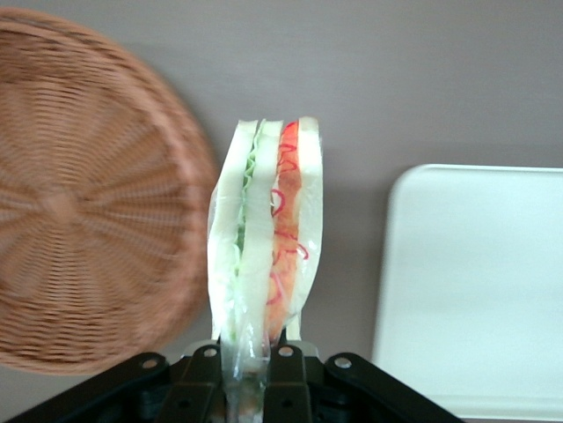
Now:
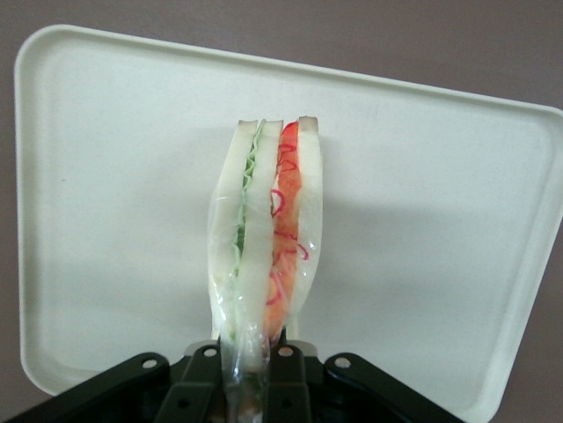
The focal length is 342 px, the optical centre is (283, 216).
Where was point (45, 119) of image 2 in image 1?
[396, 222]
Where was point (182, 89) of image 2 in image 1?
[494, 191]
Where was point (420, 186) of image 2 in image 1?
out of view
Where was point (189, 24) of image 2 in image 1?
[501, 146]
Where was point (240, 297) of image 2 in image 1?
moved
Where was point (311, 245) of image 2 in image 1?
moved
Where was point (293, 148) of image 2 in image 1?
moved
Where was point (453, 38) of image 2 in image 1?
out of view
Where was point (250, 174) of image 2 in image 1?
moved
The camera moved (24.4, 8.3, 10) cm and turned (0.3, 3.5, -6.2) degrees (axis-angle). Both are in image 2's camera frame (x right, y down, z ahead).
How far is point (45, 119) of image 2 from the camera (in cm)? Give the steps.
Match in image 1: (396, 222)
Lens distortion: small
Without the rotation = (396, 222) rotated by (-0.3, -3.5, 6.2) degrees = (372, 235)
Disparity in x = 372 - 45 = 327 px
Pixels from centre = 372 - 283 = 89 px
Depth = (focal length * move right - pixels from centre * move ahead) / disparity = (342 * 24.4 - 89 * 10) / 327 = (8344.8 - 890) / 327 = 7454.8 / 327 = 22.8 cm
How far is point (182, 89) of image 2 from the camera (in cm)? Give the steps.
Match in image 1: (494, 191)
Lens distortion: small
Without the rotation = (494, 191) rotated by (-0.3, -3.5, 6.2) degrees = (467, 215)
Disparity in x = 467 - 182 = 285 px
Pixels from centre = 467 - 283 = 184 px
Depth = (focal length * move right - pixels from centre * move ahead) / disparity = (342 * 24.4 - 184 * 10) / 285 = (8344.8 - 1840) / 285 = 6504.8 / 285 = 22.8 cm
